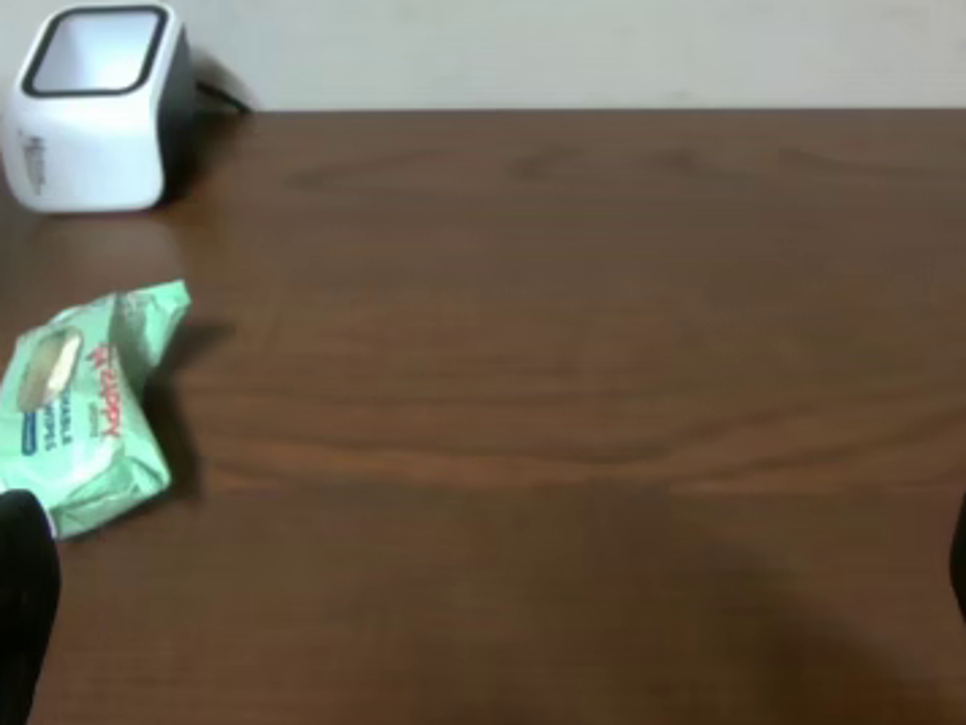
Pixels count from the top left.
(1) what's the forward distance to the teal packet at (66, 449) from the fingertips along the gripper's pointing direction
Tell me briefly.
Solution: 6.5 inches in the pointing direction.
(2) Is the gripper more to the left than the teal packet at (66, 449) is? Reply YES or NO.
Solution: NO
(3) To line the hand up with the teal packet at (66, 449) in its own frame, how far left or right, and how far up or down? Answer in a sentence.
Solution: The gripper should go 5.6 inches to the left and 4.4 inches down.
